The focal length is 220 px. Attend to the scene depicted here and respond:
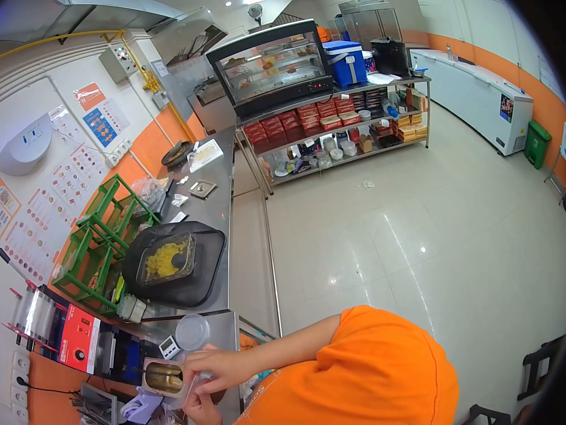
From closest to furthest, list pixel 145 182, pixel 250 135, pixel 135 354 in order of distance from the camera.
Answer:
pixel 135 354 < pixel 145 182 < pixel 250 135

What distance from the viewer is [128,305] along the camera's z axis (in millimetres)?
630

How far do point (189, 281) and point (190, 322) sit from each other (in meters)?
0.22

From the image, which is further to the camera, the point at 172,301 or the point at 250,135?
the point at 250,135

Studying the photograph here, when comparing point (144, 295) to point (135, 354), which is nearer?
point (135, 354)

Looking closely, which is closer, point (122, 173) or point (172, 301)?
point (172, 301)

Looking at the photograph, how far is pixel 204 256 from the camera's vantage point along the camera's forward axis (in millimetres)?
831

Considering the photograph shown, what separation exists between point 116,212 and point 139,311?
60.4 centimetres

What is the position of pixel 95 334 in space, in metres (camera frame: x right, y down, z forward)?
(-0.560, 0.373, 0.393)

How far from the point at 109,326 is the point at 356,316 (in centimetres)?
74.2

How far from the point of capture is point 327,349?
228 millimetres

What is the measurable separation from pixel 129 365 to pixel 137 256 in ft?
1.57

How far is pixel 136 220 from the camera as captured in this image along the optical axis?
1017 millimetres

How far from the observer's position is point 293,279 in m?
1.54

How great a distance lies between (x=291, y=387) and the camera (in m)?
0.21

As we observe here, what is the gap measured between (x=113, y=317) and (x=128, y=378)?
384mm

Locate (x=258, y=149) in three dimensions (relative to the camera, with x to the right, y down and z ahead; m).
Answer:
(-0.216, -0.599, 1.982)

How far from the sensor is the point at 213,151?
1.34 metres

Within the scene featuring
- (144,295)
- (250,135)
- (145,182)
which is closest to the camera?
(144,295)

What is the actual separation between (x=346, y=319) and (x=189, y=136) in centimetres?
242.3

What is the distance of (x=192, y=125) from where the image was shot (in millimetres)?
2264

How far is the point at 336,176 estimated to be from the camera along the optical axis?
81.91 inches

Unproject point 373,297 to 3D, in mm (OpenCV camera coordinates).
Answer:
(602, 528, 1238)
